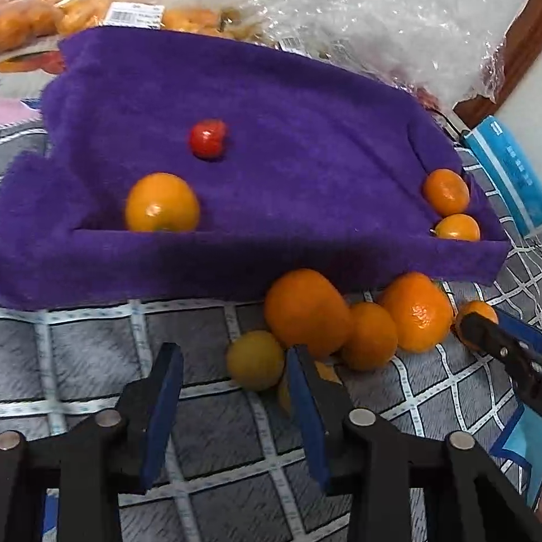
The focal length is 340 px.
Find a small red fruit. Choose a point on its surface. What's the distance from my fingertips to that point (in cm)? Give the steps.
Where the fingertips would meet: at (233, 355), depth ~ 13.1 cm
Small red fruit: at (207, 139), depth ~ 18.6 cm
Forward = object depth - fingertip depth = 18.6 - 13.1 = 5.5 cm
Right of the fingertips ~ -1.5 cm
Down from the fingertips ~ -10.7 cm
Straight-line distance = sqrt(forward**2 + right**2 + down**2) = sqrt(5.5**2 + (-1.5)**2 + (-10.7)**2) = 12.1 cm
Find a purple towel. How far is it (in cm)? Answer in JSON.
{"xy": [295, 129], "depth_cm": 24.9}
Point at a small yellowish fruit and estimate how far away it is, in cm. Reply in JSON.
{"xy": [255, 359], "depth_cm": 13.1}
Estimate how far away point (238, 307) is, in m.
0.159
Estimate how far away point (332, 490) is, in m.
0.064
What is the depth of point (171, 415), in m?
0.091
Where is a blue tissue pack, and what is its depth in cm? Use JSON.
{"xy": [513, 173], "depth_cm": 30.8}
